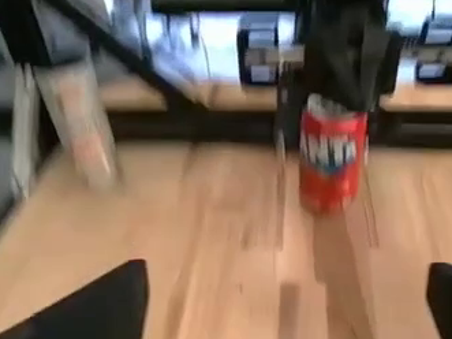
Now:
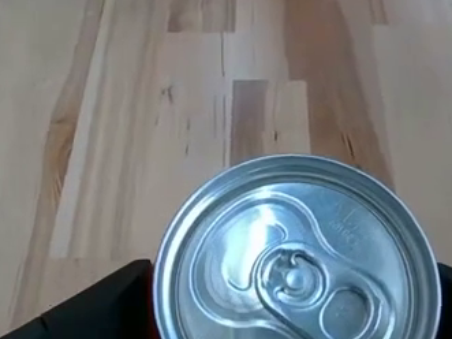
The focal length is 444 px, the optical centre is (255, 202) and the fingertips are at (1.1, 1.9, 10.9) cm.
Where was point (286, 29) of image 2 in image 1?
[314, 250]
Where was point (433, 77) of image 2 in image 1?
[408, 285]
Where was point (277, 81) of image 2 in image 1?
[308, 284]
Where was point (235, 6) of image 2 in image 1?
[283, 231]
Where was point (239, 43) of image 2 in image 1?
[285, 257]
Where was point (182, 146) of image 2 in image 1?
[247, 321]
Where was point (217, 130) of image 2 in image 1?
[269, 312]
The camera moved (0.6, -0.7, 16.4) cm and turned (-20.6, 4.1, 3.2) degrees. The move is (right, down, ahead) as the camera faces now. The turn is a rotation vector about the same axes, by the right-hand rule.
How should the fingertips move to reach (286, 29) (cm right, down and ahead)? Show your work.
Same point in image 1: (314, 250)
Lens distortion: small
With the camera's turn undone = (314, 250) rotated by (20.6, -4.1, -3.2) degrees = (281, 85)
Parallax in y = 85 - 29 = 56 px
Pixels from centre = 85 - 202 = -117 px
Depth = (focal length * move down - pixels from centre * move ahead) / parallax = (444 * (-0.7) - (-117) * 16.4) / 56 = (-310.8 - (-1918.8)) / 56 = 1608 / 56 = 28.7 cm
Right of the camera = (x - centre x) * depth / focal length = (286 - 255) * 28.7 / 444 = 2.0 cm
Down from the camera = (y - centre y) * depth / focal length = (29 - 202) * 28.7 / 444 = -11.2 cm
Offset = (right, down, depth) - fingertips = (2.0, -11.2, 28.7) - (1.1, 1.9, 10.9) = (0.9, -13.1, 17.8) cm
Is that point where the fingertips would close? no
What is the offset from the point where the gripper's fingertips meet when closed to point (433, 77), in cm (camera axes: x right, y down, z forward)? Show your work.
Same point in image 1: (408, 285)
Lens distortion: small
With the camera's turn undone = (408, 285) rotated by (20.6, -4.1, -3.2) degrees = (373, 116)
Parallax in x = 373 - 433 = -60 px
Pixels from centre = 373 - 255 = 118 px
Depth = (focal length * move right - pixels from centre * move ahead) / parallax = (444 * 0.6 - 118 * 16.4) / (-60) = (266.4 - 1935.2) / (-60) = -1668.8 / (-60) = 27.8 cm
Right of the camera = (x - centre x) * depth / focal length = (433 - 255) * 27.8 / 444 = 11.1 cm
Down from the camera = (y - centre y) * depth / focal length = (77 - 202) * 27.8 / 444 = -7.8 cm
Offset = (right, down, depth) - fingertips = (11.1, -7.8, 27.8) - (1.1, 1.9, 10.9) = (10.0, -9.7, 16.9) cm
Is that point where the fingertips would close? no
